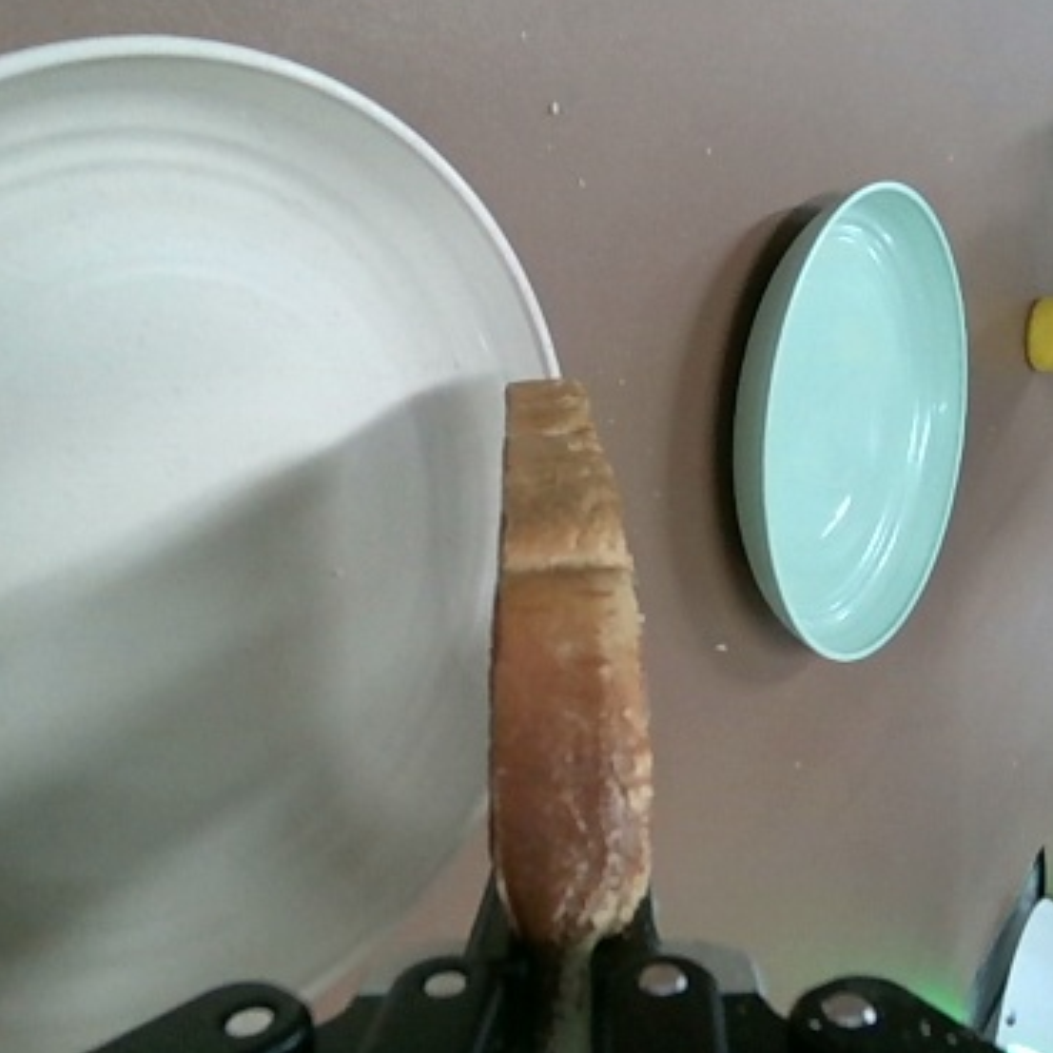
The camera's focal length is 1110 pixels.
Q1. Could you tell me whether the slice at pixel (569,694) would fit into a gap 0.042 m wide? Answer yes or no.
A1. yes

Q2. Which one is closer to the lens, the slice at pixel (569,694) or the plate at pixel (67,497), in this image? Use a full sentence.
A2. Of the slice at pixel (569,694) and the plate at pixel (67,497), the lower depth value goes to the slice.

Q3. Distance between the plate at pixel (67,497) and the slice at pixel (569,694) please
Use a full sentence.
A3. The distance of the plate at pixel (67,497) from the slice at pixel (569,694) is about 0.120 m.

